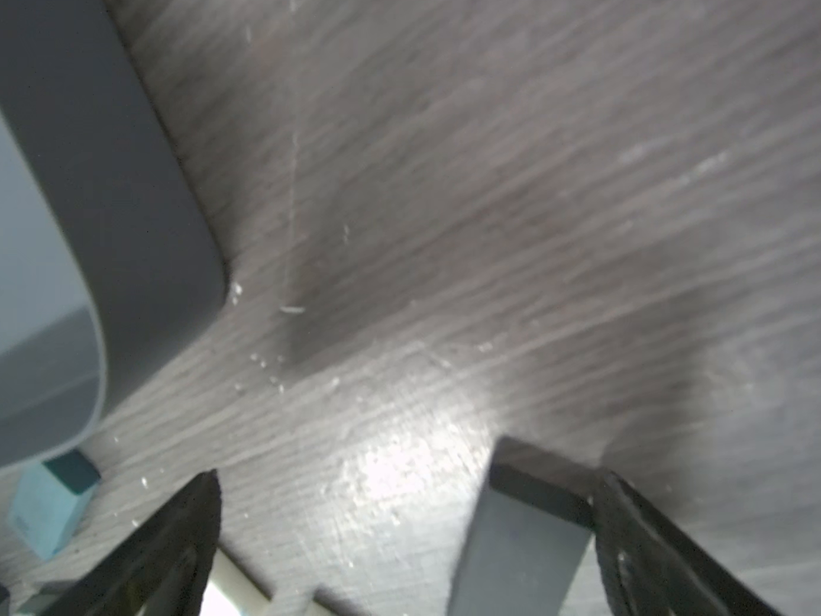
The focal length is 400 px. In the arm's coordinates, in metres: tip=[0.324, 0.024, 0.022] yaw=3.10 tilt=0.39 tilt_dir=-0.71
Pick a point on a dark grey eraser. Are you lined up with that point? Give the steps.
Dark grey eraser: pixel (526, 528)
Spot straight below the gripper: (432, 454)
Offset right in the image ≈ 0.025 m
Offset up in the image ≈ -0.011 m
Image right, in the arm's axes = (cos(yaw), sin(yaw)) = (cos(3.10), sin(3.10)) = (-0.999, 0.042)
Image up, in the arm's axes = (-sin(yaw), cos(yaw)) = (-0.042, -0.999)
Move = offset right × image right + offset up × image up = 0.025 × (-0.999, 0.042) + (-0.011) × (-0.042, -0.999) = (-0.025, 0.012) m
Target = tip + move = (0.324, 0.024) + (-0.025, 0.012) = (0.299, 0.036) m
Length of the move = √((-0.025)² + 0.012²) = 0.028 m
Lined up (within 0.02 m)? 0.028 ≥ 0.02, so no
